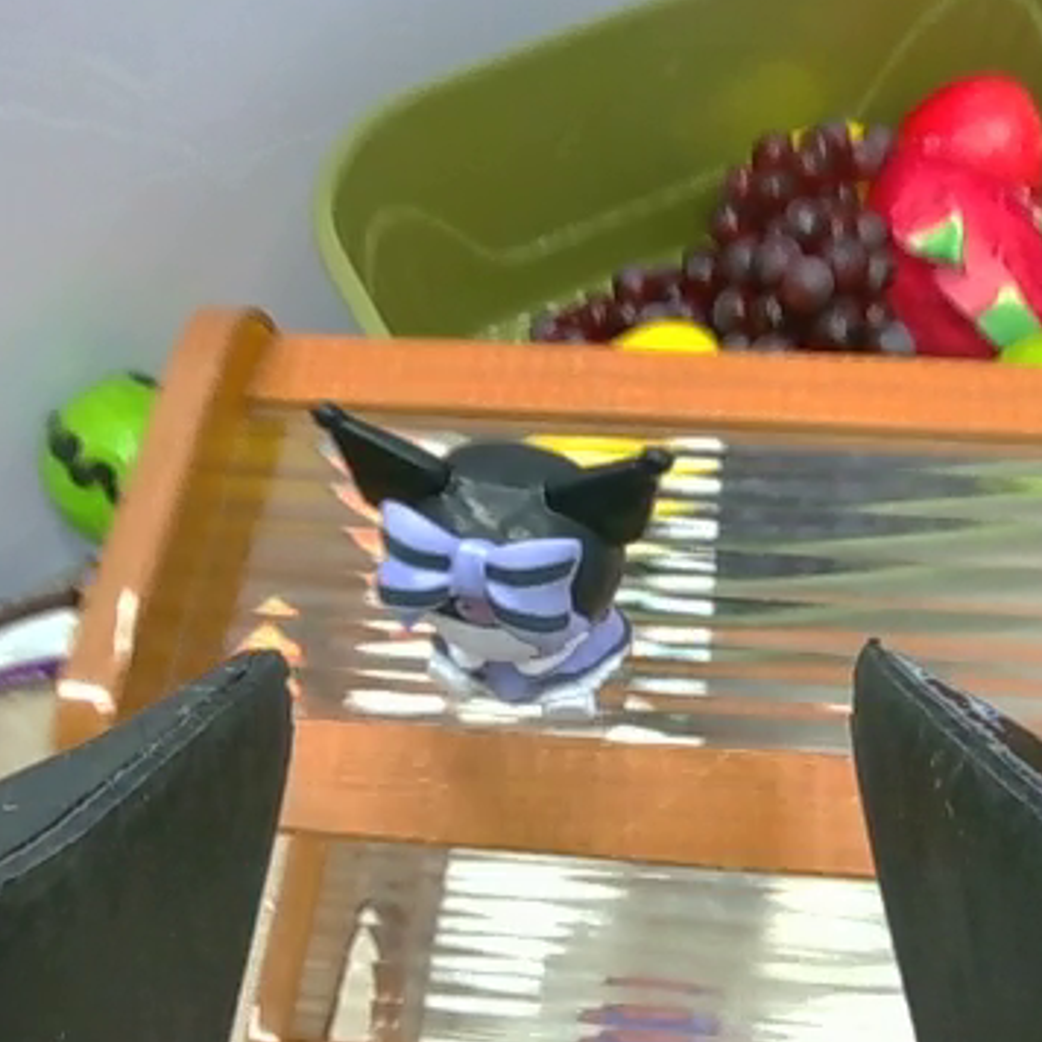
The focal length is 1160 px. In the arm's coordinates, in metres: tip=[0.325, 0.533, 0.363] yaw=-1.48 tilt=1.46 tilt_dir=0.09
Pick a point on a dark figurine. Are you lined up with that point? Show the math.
Dark figurine: pixel (496, 560)
Where the gripper would land if it went straight down: (585, 802)
Error right in the picture ≈ -0.010 m
Error up in the picture ≈ 0.017 m
Picture right, in the arm's axes = (cos(yaw), sin(yaw)) = (cos(-1.48), sin(-1.48)) = (0.091, -0.996)
Picture up, in the arm's axes = (-sin(yaw), cos(yaw)) = (0.996, 0.091)
Move = error right × picture right + error up × picture up = -0.010 × (0.091, -0.996) + 0.017 × (0.996, 0.091) = (0.016, 0.012) m
Goal = tip + move = (0.325, 0.533) + (0.016, 0.012) = (0.341, 0.545) m
Length of the move = √(0.016² + 0.012²) = 0.02000 m
Lined up (within 0.02 m)? 0.02000 ≥ 0.02, so no
